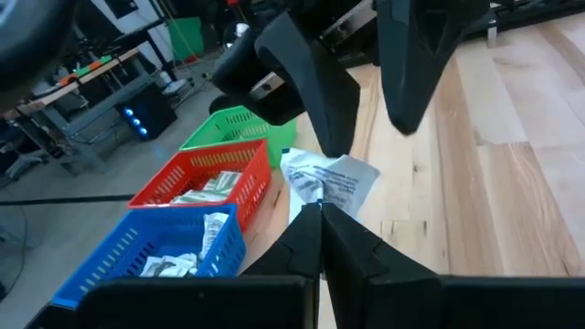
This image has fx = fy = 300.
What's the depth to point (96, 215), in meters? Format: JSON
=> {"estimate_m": 2.443}
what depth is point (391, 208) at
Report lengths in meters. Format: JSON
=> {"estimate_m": 0.279}
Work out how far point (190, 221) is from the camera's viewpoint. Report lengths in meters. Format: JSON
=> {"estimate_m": 0.311}
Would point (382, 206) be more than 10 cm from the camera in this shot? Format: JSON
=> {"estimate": true}
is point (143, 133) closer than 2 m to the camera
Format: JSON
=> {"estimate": false}
